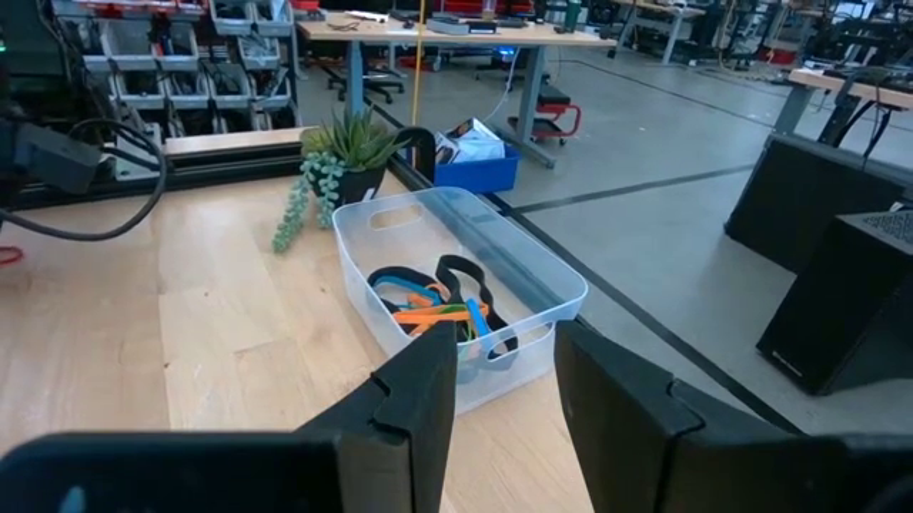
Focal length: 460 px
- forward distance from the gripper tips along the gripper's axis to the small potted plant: 43 centimeters
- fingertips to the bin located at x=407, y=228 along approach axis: 35 centimeters
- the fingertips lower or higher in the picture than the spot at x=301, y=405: higher
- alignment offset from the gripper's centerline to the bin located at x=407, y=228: 6 centimeters to the left, 8 centimeters down
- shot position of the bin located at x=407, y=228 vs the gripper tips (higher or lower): higher
